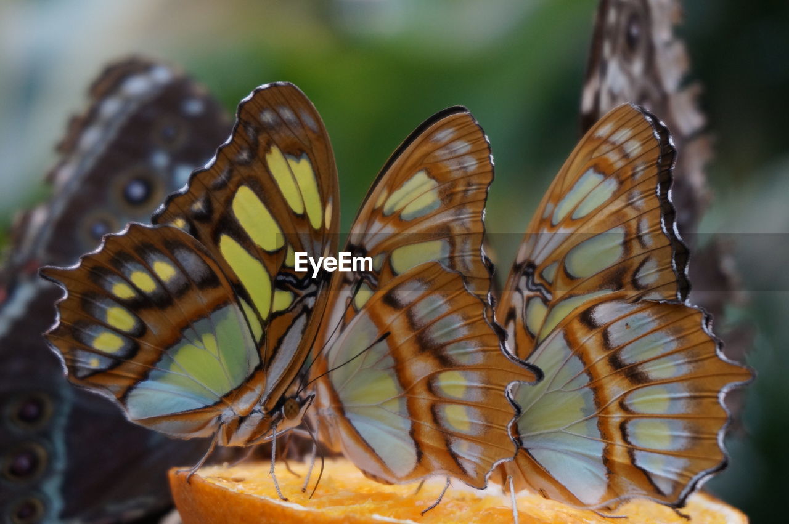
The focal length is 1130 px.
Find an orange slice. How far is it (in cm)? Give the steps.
Position in the image: (386, 499)
Edge pixels: (174, 492), (746, 519)
Size in the image = √((746 - 174)² + (519 - 492)²) = 573 px
Real size ≈ 7.3 cm
Depth = focal length · real size / size in the image = 1130 · 7.3 / 573 = 14.4 cm
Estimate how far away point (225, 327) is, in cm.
14.5
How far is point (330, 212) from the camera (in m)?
0.146
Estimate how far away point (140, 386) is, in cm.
14.4
